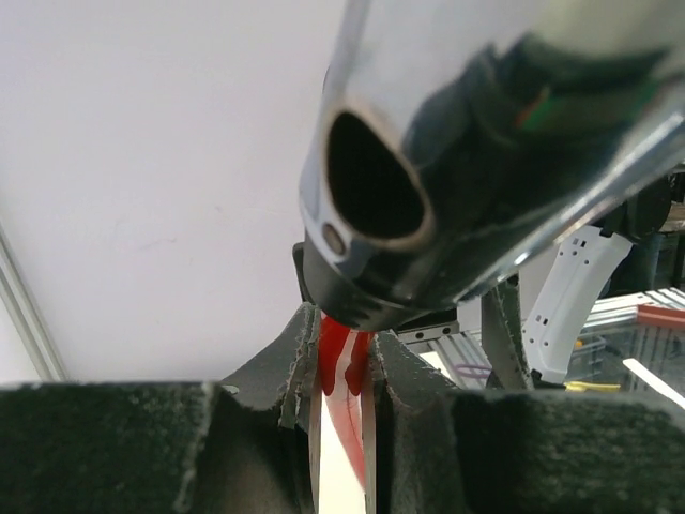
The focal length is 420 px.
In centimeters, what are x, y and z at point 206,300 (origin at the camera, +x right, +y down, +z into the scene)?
(-25.2, 7.2, 77.2)

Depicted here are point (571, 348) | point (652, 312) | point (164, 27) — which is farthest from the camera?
point (652, 312)

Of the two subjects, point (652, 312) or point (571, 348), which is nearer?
point (571, 348)

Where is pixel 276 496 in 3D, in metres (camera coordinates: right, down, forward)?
(-0.011, 0.040, 0.071)

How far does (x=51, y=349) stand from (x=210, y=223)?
0.383m

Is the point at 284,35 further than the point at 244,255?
No

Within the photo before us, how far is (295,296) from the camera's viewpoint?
2.604 feet

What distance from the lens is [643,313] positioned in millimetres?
830

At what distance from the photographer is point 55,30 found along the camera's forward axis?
58.7cm

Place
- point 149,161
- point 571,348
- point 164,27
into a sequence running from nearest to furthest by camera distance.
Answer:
point 571,348 < point 164,27 < point 149,161

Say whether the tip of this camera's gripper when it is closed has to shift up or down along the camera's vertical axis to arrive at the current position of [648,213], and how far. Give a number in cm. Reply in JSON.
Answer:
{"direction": "up", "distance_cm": 7.0}

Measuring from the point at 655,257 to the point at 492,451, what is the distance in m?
2.205

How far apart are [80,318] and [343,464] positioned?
0.533 m

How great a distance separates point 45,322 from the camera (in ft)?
2.451

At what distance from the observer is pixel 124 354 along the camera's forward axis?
0.792 metres

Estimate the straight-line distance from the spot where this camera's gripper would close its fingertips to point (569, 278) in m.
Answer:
0.436

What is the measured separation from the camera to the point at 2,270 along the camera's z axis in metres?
0.686

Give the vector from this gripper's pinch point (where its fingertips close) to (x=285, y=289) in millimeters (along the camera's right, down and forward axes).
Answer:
(-108, 35, 636)

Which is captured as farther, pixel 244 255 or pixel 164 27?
pixel 244 255

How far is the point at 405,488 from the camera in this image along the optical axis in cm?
6.4

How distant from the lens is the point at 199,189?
69.6 cm

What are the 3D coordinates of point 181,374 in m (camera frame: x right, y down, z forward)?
(-0.318, 0.222, 0.822)

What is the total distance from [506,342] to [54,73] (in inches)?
27.88

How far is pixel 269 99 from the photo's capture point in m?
0.658

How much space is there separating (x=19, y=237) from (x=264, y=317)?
42.9 cm

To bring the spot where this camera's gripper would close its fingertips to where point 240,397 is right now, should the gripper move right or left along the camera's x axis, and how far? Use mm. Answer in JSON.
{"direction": "left", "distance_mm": 17}

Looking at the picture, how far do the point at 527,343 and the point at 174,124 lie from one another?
23.73 inches
